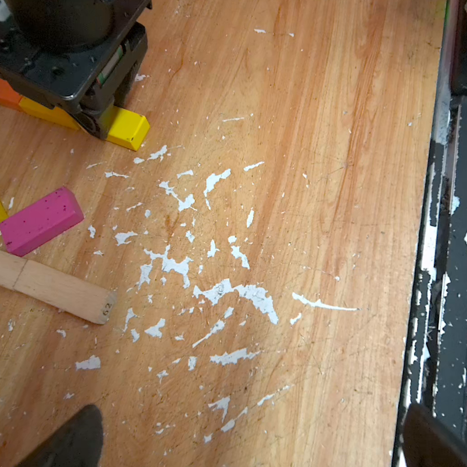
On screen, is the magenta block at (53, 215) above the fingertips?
Yes.

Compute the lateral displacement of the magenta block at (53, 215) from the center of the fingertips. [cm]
It's 16.6 cm to the left.

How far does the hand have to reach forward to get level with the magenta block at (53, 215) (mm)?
Roughly 175 mm ahead of the tips.

